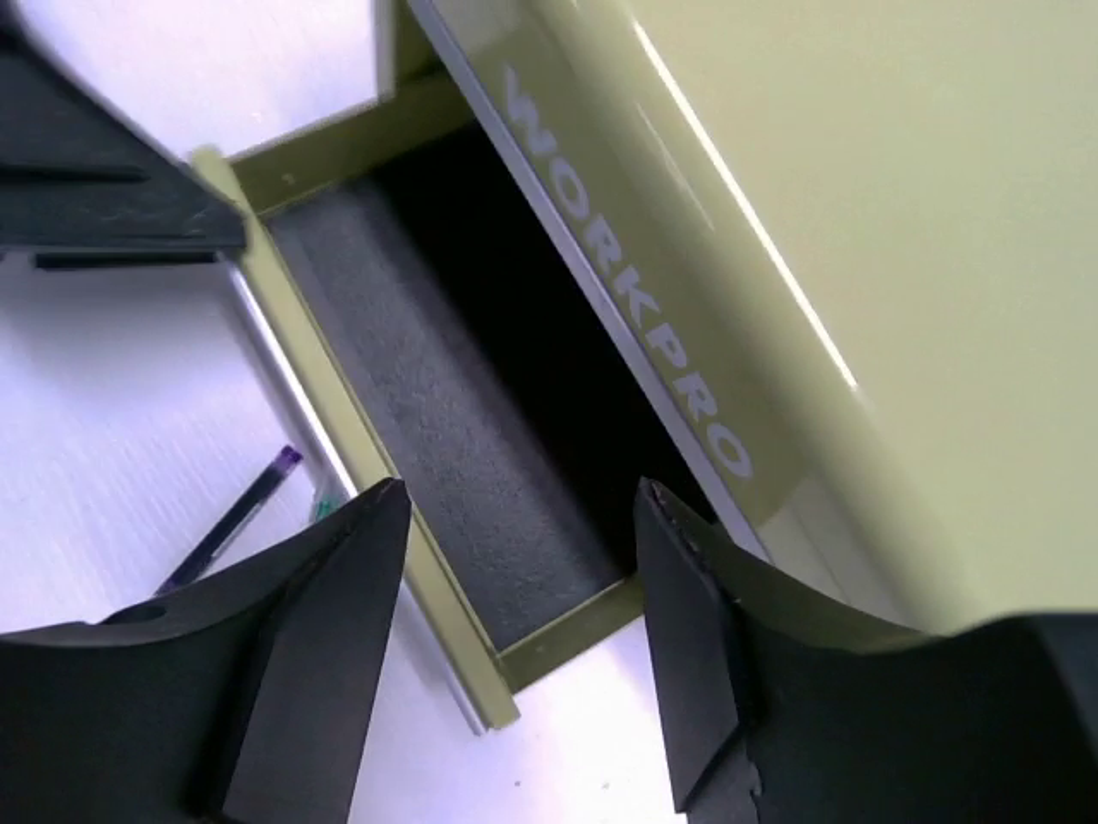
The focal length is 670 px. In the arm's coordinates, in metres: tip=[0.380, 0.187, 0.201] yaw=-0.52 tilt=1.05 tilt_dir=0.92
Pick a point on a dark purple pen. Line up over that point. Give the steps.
Dark purple pen: pixel (280, 467)
Where the gripper would land: (451, 507)
Error right in the image ≈ -0.078 m
Error up in the image ≈ 0.018 m
Image right, in the arm's axes = (cos(yaw), sin(yaw)) = (cos(-0.52), sin(-0.52)) = (0.868, -0.497)
Image up, in the arm's axes = (-sin(yaw), cos(yaw)) = (0.497, 0.868)
Move = error right · image right + error up · image up = -0.078 · (0.868, -0.497) + 0.018 · (0.497, 0.868) = (-0.059, 0.054) m
Goal = tip + move = (0.380, 0.187) + (-0.059, 0.054) = (0.321, 0.241) m
Length of the move = √((-0.059)² + 0.054²) = 0.080 m
Lined up already (within 0.02 m)? 0.080 ≥ 0.02, so no
